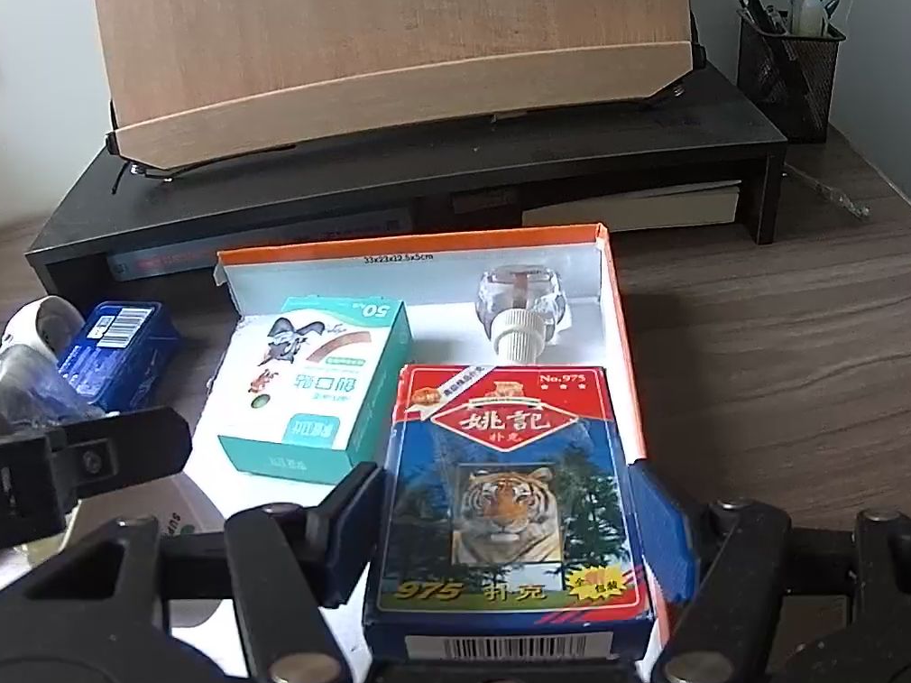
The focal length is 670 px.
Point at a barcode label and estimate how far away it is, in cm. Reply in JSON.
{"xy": [419, 644], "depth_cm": 10.8}
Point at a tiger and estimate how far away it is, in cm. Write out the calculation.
Position in the image: (505, 522)
Edges: (454, 519), (558, 514)
Span in pixels = √((558 − 454)² + (519 − 514)²) = 104 px
Real span ≈ 2.1 cm
Depth = focal length × real span / span in pixels = 670 × 2.1 / 104 = 13.5 cm
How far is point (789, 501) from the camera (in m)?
0.278
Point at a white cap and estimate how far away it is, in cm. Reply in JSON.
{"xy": [520, 338], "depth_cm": 33.7}
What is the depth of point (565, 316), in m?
0.375
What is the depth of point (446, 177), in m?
0.373
